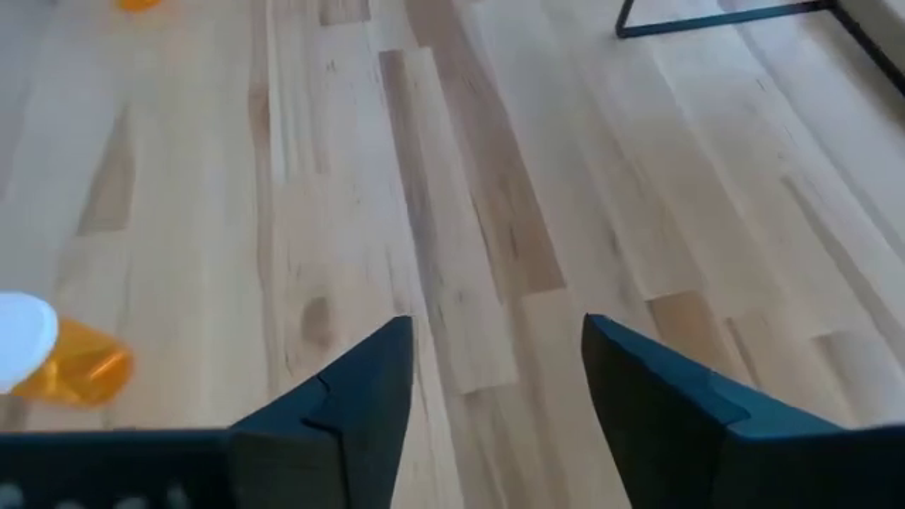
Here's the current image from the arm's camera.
> Is the robot hand farther right than the white cap at x=30, y=325?
yes
> Assuming the fingertips can cover 600 millimetres in a straight line, is the orange bottle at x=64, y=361 close enough for them to reach?
yes
